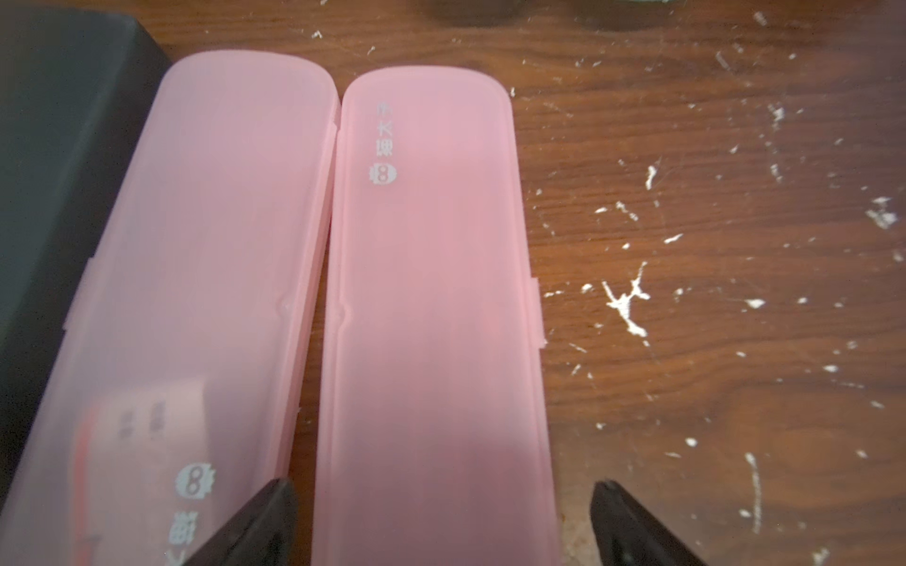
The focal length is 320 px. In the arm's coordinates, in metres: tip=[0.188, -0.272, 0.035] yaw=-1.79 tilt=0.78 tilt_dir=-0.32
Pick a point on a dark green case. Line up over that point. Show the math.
Dark green case: at (83, 65)
Where the gripper would land: (452, 482)
Error right in the picture ≈ -0.144 m
Error up in the picture ≈ 0.140 m
Picture right, in the arm's axes = (cos(yaw), sin(yaw)) = (cos(-1.79), sin(-1.79)) = (-0.217, -0.976)
Picture up, in the arm's axes = (-sin(yaw), cos(yaw)) = (0.976, -0.217)
Move = error right × picture right + error up × picture up = -0.144 × (-0.217, -0.976) + 0.140 × (0.976, -0.217) = (0.168, 0.110) m
Target = tip + move = (0.188, -0.272) + (0.168, 0.110) = (0.356, -0.162) m
Distance to move = √(0.168² + 0.110²) = 0.201 m
Lined up before the move (within 0.02 m)? 0.201 ≥ 0.02, so no
